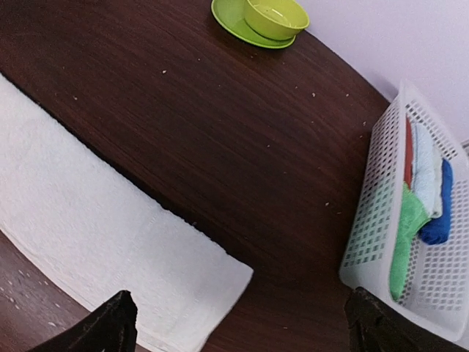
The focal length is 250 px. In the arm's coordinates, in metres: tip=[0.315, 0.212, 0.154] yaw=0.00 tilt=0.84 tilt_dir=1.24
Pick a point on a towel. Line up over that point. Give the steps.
Towel: pixel (95, 234)
Where the gripper would land: (194, 285)
Gap right in the image ≈ -0.094 m
Gap up in the image ≈ 0.040 m
Image right, in the arm's axes = (cos(yaw), sin(yaw)) = (cos(0.00), sin(0.00)) = (1.000, 0.000)
Image up, in the arm's axes = (-sin(yaw), cos(yaw)) = (0.000, 1.000)
Move = gap right × image right + gap up × image up = -0.094 × (1.000, 0.000) + 0.040 × (0.000, 1.000) = (-0.094, 0.040) m
Target = tip + move = (0.315, 0.212) + (-0.094, 0.040) = (0.221, 0.252) m
Length of the move = √((-0.094)² + 0.040²) = 0.102 m
Lined up before the move (within 0.02 m)? 0.102 ≥ 0.02, so no
